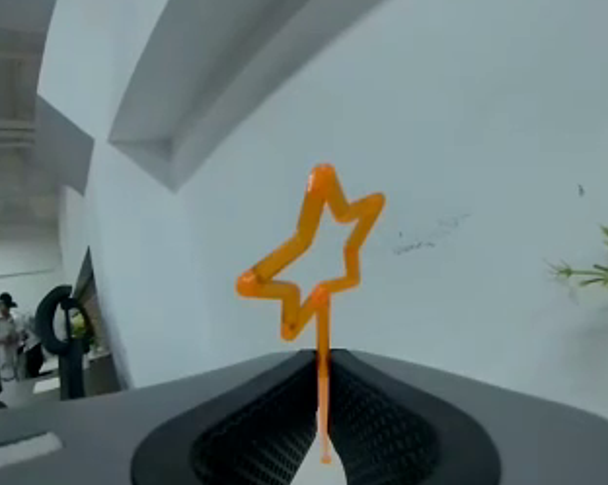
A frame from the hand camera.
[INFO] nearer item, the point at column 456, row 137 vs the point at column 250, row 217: The point at column 456, row 137
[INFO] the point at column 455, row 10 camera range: 9 inches
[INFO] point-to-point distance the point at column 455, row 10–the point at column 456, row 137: 5 inches
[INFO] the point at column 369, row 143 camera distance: 13 inches
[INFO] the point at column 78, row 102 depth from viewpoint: 24 inches
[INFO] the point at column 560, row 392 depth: 8 inches
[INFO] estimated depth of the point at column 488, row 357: 10 inches
